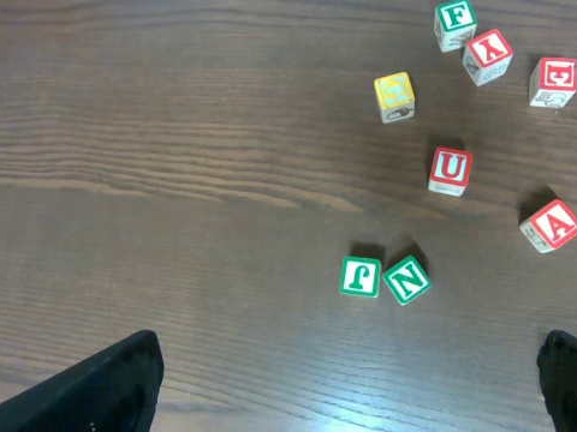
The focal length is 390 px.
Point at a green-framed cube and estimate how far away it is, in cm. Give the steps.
Position in the image: (457, 29)
Edges: (435, 29), (476, 19)
Apparent span = sqrt((476 - 435)**2 + (29 - 19)**2) = 42 px
True span ~ 3.6 cm
Depth = focal length * true span / apparent span = 390 * 3.6 / 42 = 33.4 cm
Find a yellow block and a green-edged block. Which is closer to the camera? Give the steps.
Yellow block: pixel (393, 85), depth ~ 34.4 cm
Green-edged block: pixel (406, 280), depth ~ 30.8 cm
Compare the depths: 30.8 < 34.4
Answer: green-edged block
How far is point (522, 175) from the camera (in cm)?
34.2
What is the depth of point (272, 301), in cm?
35.1
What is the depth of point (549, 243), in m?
0.299
